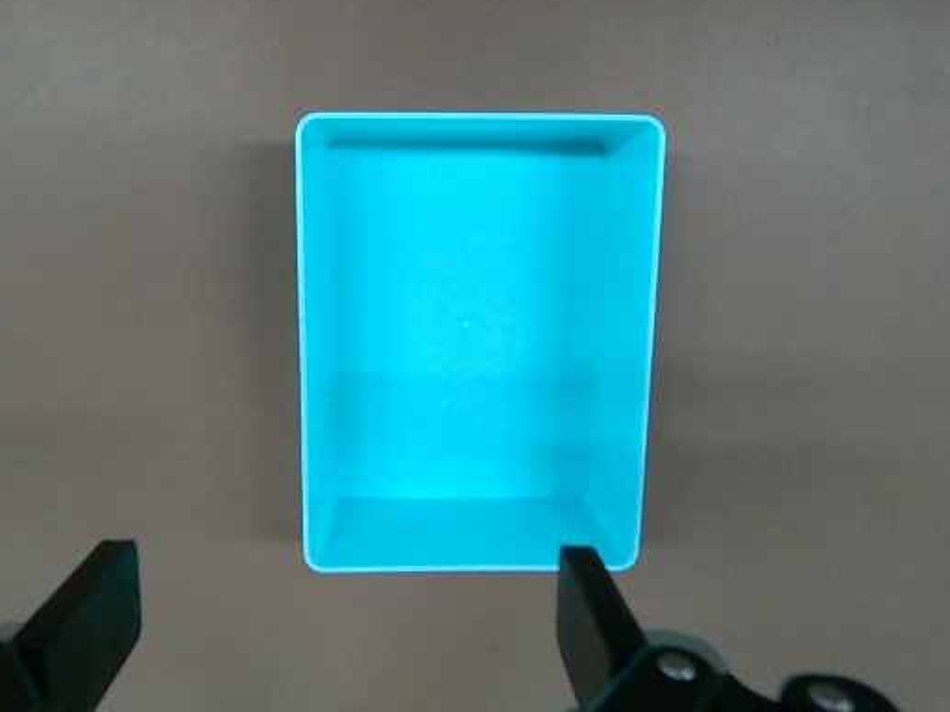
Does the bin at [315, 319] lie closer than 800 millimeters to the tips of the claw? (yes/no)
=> yes
